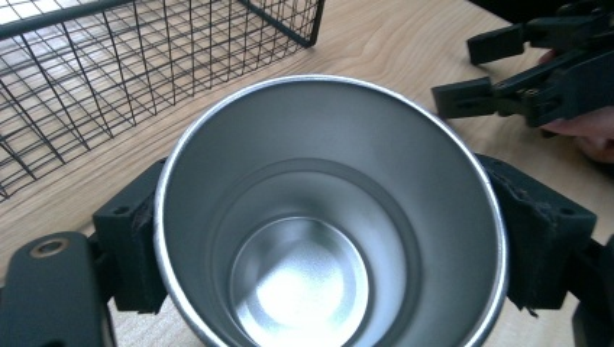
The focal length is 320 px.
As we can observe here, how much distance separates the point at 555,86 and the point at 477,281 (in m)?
0.153

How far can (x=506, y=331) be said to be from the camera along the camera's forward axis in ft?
0.501

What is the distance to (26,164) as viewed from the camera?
0.163 m

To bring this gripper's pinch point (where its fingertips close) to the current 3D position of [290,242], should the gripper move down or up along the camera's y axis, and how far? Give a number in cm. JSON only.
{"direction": "down", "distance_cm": 3.0}

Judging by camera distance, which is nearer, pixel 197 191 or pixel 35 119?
pixel 197 191

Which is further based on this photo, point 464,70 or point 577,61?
point 464,70

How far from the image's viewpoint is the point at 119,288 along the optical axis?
7.1cm

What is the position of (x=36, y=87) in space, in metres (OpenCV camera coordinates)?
(-0.165, -0.053, 0.190)

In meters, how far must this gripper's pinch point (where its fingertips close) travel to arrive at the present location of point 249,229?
0.034

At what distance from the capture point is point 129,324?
0.131m

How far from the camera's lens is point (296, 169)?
4.08 inches

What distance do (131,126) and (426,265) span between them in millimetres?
177

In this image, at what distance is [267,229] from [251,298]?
0.94 inches

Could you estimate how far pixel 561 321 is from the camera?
16.0 cm

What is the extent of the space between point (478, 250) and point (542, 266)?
0.012m

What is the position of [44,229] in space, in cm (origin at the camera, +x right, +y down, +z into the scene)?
(-12.4, 2.6, 14.7)

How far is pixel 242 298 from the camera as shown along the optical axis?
10.3 centimetres

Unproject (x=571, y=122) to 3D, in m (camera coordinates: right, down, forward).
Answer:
(0.160, -0.031, 0.189)

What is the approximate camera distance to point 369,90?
0.294 ft

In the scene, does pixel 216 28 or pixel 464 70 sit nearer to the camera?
pixel 216 28

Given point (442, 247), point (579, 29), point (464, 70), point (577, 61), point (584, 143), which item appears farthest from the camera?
point (464, 70)

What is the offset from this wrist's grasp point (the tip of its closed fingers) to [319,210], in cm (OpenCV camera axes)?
(0.0, 1.8, 0.7)

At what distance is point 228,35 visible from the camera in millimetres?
248

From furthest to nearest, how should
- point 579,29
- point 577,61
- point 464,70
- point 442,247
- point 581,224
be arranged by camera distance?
point 464,70 → point 579,29 → point 577,61 → point 442,247 → point 581,224

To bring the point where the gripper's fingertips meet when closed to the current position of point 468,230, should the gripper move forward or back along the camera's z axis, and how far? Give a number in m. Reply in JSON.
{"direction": "back", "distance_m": 0.028}

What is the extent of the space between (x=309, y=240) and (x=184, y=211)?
0.171 feet

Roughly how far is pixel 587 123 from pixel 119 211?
0.244m
